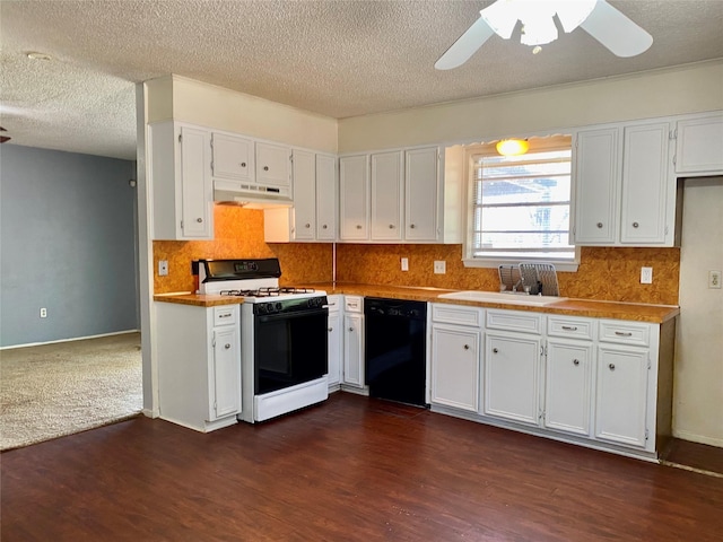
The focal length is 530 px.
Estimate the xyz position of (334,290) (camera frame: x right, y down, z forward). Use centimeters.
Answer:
(-23, 17, 451)

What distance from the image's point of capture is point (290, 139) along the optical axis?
4.56 meters

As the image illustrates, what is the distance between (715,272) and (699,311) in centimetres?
27

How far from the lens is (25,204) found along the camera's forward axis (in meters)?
6.30

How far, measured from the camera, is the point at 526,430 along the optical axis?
3.65 metres

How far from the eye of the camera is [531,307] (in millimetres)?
3535

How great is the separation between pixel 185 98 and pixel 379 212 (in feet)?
6.06

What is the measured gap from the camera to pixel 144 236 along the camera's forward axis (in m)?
3.87

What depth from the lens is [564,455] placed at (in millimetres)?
3275

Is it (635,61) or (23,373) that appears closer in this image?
(635,61)

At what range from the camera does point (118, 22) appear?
9.01 ft

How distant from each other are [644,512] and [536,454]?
76 cm

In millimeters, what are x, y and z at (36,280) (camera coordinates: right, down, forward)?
(-3938, 116, 6406)

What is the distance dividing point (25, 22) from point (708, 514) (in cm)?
426

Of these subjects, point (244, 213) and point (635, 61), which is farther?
point (244, 213)

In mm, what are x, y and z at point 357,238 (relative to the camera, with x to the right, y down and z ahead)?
(-37, -298, 4883)

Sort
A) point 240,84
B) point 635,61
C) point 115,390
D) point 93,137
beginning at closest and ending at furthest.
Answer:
point 635,61, point 240,84, point 115,390, point 93,137

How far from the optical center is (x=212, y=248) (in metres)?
4.36

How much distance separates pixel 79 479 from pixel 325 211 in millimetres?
2885

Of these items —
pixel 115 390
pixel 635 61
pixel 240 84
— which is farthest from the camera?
pixel 115 390

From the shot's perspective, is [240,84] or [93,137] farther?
[93,137]

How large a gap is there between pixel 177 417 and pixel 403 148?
281 centimetres

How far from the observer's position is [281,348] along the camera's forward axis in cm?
394
